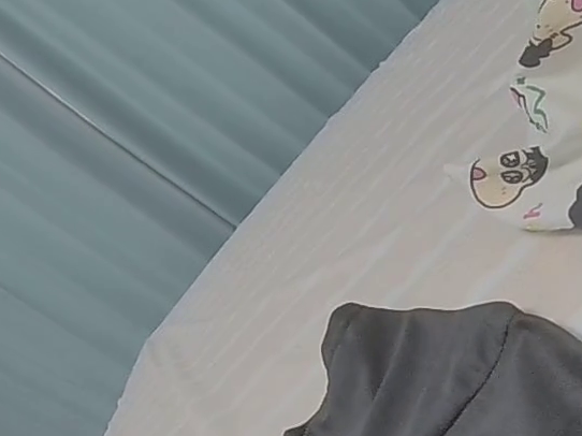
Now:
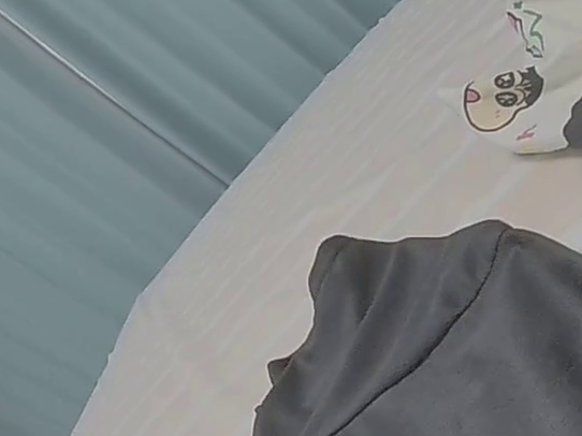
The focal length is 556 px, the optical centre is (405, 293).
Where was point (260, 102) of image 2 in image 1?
[261, 142]
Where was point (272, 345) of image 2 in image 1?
[286, 409]
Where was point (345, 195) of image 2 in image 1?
[352, 255]
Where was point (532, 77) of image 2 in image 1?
[536, 157]
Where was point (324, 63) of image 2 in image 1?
[325, 106]
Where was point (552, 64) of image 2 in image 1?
[556, 144]
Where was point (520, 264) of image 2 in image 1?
[529, 350]
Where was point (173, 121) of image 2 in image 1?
[177, 164]
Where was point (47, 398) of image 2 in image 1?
out of view
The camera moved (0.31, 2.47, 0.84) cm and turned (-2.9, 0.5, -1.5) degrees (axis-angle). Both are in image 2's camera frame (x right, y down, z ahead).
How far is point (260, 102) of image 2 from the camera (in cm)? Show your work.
Same point in image 1: (261, 142)
Lens distortion: too large to triangulate
Depth by eye ≈ 147.6 cm
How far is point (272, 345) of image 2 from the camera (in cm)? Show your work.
Same point in image 1: (286, 409)
Lens distortion: small
Without the rotation = (286, 409) rotated by (2.9, -0.5, 1.5) degrees = (279, 377)
Shift in y = 377 - 345 = 32 px
Pixels from centre = 377 - 293 = 84 px
Depth = (focal length * move down - pixels from centre * move ahead) / shift = (556 * 2.47 - 84 * 0.84) / 32 = (1373.32 - 70.56) / 32 = 1302.76 / 32 = 40.7 cm
